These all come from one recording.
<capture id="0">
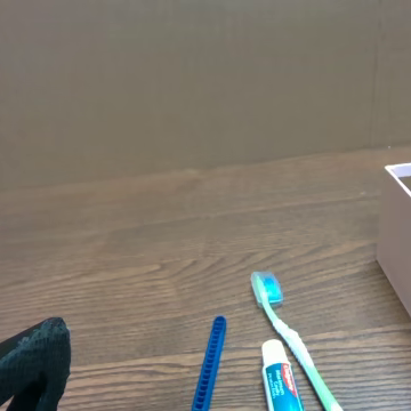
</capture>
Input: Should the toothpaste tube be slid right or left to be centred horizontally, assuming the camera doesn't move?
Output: left
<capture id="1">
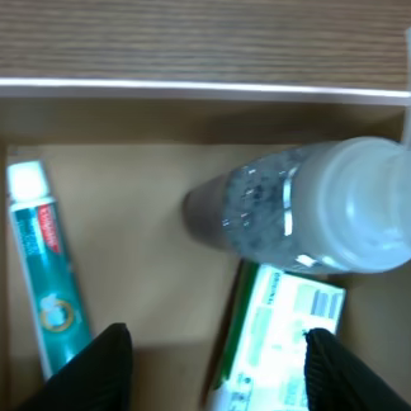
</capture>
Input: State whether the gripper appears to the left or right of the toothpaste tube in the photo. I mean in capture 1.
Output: right
